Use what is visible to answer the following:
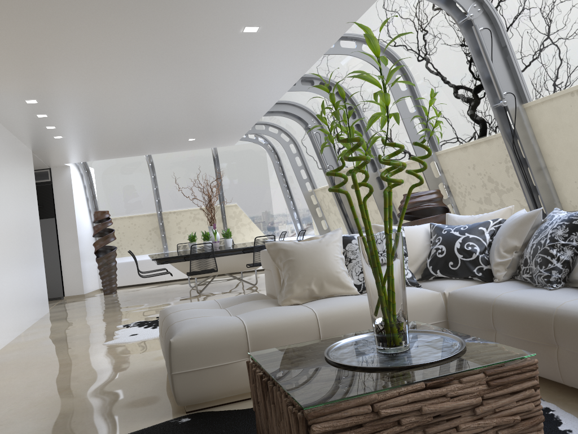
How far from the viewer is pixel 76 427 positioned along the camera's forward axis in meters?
2.93

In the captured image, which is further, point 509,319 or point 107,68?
point 107,68

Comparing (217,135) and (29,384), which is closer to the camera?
(29,384)

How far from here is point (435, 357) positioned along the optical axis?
2.03 m

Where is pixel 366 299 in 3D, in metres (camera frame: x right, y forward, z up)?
(0.52, 3.35, -0.55)

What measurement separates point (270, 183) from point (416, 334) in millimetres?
10123

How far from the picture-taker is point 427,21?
5448 mm

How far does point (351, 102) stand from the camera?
782cm

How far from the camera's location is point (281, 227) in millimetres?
12738

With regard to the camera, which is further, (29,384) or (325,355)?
(29,384)

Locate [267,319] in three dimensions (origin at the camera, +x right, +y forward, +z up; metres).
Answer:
(-0.13, 3.10, -0.63)

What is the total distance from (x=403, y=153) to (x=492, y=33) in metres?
2.54

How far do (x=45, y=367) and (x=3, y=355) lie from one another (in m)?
1.17

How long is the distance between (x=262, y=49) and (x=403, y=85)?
2183mm

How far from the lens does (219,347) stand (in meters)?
2.94

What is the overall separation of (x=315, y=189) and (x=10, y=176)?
574 cm

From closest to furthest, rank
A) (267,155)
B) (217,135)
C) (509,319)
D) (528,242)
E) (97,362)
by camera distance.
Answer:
1. (509,319)
2. (528,242)
3. (97,362)
4. (217,135)
5. (267,155)

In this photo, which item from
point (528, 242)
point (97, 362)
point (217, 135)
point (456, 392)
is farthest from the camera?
point (217, 135)

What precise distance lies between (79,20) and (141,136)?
4.85 m

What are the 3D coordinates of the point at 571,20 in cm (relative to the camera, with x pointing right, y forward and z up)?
(233, 413, 162)

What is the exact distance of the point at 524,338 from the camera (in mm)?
2715

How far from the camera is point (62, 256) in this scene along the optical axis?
1102cm

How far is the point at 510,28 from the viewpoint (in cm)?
470
